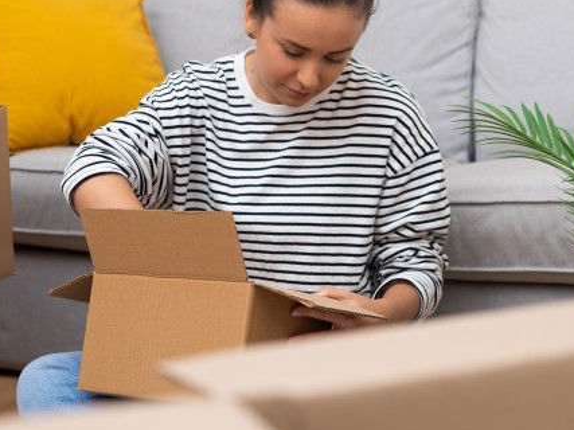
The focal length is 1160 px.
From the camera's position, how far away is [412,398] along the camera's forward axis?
0.41m

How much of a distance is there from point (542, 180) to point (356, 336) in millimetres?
1453

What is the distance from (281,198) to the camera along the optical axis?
149cm

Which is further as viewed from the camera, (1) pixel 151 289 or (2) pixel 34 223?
(2) pixel 34 223

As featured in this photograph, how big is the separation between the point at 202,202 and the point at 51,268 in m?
0.70

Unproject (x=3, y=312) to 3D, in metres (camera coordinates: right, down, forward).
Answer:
(-0.54, 0.18, 2.21)

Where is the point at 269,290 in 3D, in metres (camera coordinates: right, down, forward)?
(-0.02, 0.07, 1.13)

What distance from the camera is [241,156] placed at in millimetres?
1512

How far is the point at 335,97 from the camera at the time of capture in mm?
1514

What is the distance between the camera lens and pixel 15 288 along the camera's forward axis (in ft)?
7.20

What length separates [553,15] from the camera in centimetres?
231

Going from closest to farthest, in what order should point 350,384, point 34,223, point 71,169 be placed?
point 350,384 → point 71,169 → point 34,223

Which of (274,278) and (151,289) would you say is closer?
(151,289)

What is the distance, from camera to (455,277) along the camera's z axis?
6.12 feet

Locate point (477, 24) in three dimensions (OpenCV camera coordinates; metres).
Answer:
(0.40, -0.40, 2.44)

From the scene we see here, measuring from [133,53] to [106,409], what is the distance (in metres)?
2.07

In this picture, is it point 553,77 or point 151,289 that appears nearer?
point 151,289

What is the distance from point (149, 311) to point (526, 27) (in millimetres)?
1394

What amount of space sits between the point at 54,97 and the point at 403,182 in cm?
103

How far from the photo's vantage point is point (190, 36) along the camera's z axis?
252cm

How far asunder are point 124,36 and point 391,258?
1119mm

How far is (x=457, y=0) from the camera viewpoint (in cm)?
241

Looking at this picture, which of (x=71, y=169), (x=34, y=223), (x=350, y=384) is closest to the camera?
(x=350, y=384)
